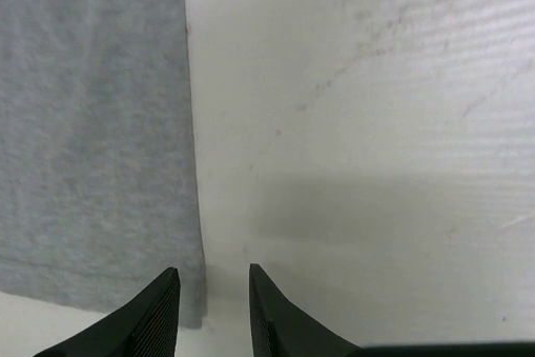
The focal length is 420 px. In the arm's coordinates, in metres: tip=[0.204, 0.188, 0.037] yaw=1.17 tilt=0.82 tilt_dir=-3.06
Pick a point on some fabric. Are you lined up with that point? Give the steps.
Fabric: at (41, 150)
Where the gripper would land if it went straight down: (238, 261)
Error right in the picture: about -0.103 m
Error up in the picture: about 0.046 m
Picture right, in the arm's axes = (cos(yaw), sin(yaw)) = (cos(1.17), sin(1.17)) = (0.390, 0.921)
Picture up, in the arm's axes = (-sin(yaw), cos(yaw)) = (-0.921, 0.390)
Move = error right * picture right + error up * picture up = -0.103 * (0.390, 0.921) + 0.046 * (-0.921, 0.390) = (-0.083, -0.077) m
Target = tip + move = (0.204, 0.188) + (-0.083, -0.077) = (0.121, 0.111) m
Distance to move = sqrt((-0.083)^2 + (-0.077)^2) = 0.113 m
Lined up (within 0.02 m)? 0.113 >= 0.02, so no
